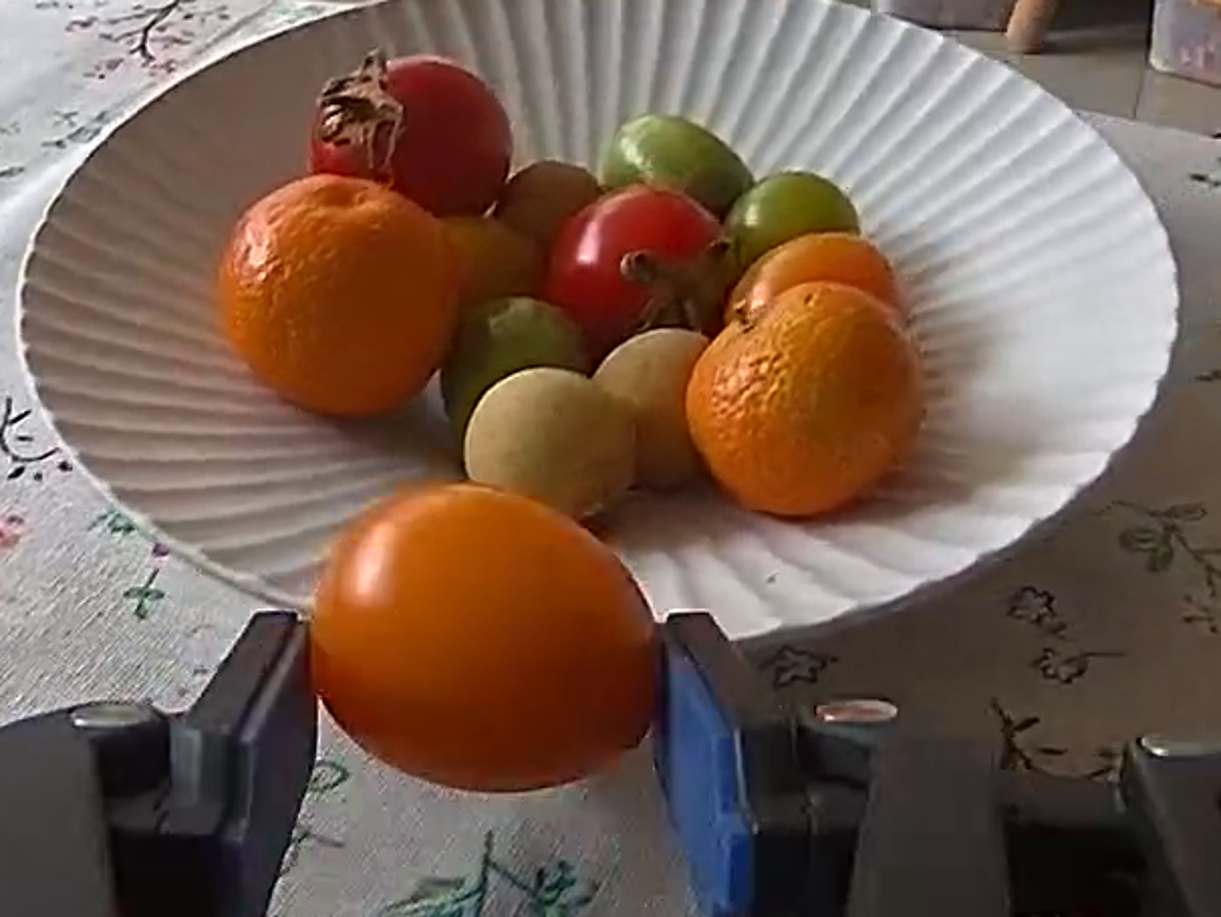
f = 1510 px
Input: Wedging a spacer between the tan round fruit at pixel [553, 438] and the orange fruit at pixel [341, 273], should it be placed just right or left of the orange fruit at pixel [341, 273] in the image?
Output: right
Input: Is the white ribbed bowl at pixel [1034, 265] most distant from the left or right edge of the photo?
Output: left
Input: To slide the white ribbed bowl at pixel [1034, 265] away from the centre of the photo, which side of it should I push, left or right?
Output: left
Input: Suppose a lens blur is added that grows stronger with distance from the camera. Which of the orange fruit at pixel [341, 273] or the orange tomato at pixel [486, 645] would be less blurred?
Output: the orange tomato
